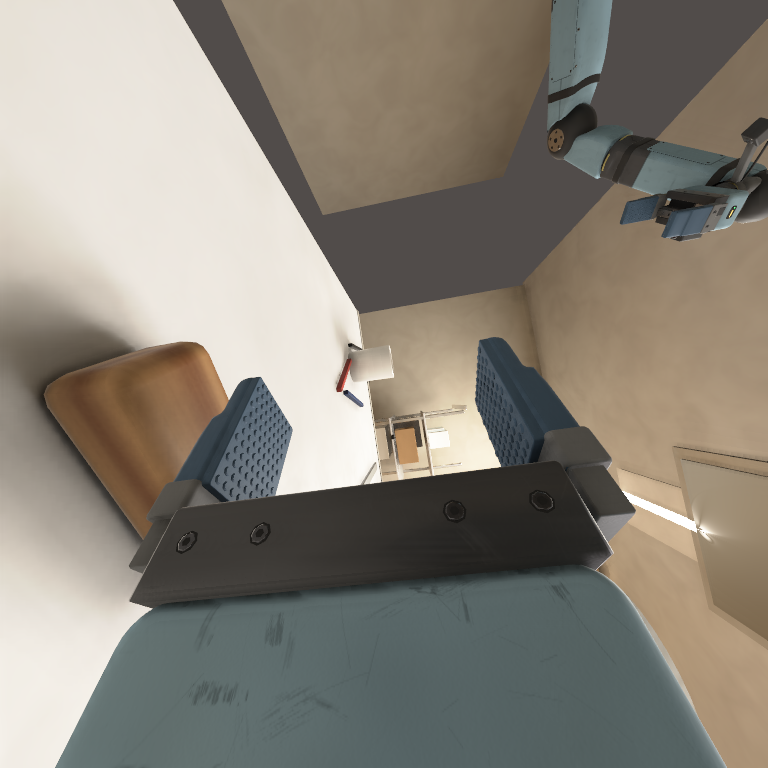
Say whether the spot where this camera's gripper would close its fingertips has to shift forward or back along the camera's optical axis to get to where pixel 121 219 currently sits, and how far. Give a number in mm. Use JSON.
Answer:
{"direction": "forward", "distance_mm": 26}

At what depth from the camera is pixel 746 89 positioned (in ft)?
4.731

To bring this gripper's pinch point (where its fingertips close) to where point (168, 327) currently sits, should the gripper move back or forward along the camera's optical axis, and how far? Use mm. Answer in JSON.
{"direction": "forward", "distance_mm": 47}

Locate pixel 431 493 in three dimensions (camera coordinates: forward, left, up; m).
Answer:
(0.062, -0.011, -0.025)

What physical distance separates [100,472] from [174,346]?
0.063 metres

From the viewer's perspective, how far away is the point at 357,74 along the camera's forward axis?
2.818 metres

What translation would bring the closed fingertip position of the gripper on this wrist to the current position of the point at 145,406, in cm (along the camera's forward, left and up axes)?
(-1.8, 9.3, -0.6)

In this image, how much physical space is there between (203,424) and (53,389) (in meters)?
0.053

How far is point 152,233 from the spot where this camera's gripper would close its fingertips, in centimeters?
18.0

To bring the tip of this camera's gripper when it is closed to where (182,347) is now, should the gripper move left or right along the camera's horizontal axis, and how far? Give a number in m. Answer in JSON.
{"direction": "left", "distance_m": 0.098}

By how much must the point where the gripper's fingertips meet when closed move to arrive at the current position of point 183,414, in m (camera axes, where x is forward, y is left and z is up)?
(-0.001, 0.090, -0.012)

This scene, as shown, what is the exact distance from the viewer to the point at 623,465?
8.970ft

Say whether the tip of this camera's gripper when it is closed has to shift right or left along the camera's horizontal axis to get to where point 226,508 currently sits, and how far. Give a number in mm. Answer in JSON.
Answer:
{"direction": "left", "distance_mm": 34}

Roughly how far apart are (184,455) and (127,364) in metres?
0.045

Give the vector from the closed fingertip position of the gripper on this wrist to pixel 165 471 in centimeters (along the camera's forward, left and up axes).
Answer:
(-1.0, 9.1, -3.6)

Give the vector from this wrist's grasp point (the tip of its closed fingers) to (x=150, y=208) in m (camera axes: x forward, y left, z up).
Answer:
(0.047, 0.146, 0.116)

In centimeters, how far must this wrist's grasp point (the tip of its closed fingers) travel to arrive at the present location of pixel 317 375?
34.6

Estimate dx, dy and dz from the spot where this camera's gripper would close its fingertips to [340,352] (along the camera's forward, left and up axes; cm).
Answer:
(52.2, 9.8, 7.7)

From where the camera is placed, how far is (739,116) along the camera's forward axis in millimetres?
1485

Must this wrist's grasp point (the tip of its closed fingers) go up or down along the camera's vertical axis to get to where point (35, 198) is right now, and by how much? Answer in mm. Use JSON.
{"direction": "up", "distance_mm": 83}
